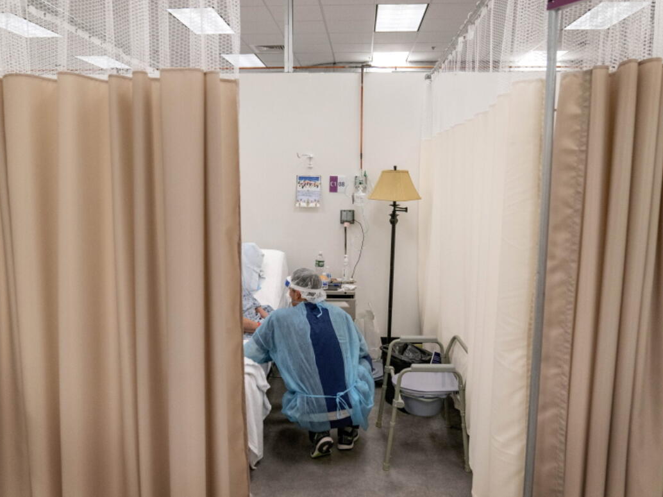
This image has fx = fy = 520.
The floor lamp appears at a camera distance of 4.23 m.
The real-world length of the floor lamp comes to approximately 1.45 m.
